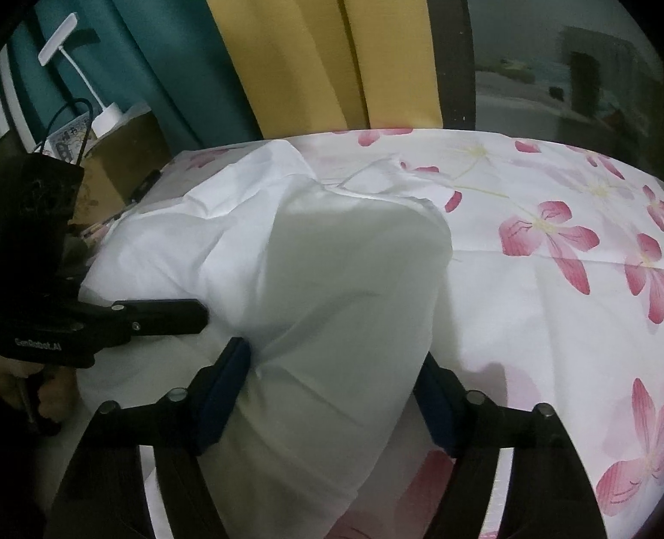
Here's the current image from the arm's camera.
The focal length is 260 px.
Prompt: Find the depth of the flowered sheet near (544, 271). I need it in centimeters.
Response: Around 12.7 centimeters.

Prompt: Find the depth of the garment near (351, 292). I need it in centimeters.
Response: Somewhere near 12.8 centimeters.

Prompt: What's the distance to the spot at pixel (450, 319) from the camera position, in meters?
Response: 0.127 meters.

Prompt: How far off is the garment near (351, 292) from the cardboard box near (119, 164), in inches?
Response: Just about 17.9 inches.

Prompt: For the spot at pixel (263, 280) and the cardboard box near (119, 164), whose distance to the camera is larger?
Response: The farther one is the cardboard box near (119, 164).

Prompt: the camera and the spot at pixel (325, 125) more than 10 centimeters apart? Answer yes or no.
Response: yes

